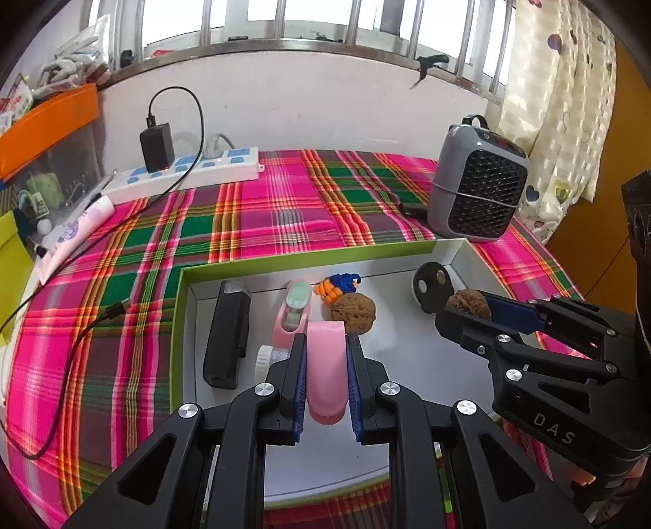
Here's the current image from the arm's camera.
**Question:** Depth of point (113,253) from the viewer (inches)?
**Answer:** 8

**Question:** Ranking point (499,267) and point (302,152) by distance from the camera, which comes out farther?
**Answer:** point (302,152)

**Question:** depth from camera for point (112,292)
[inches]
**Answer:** 7

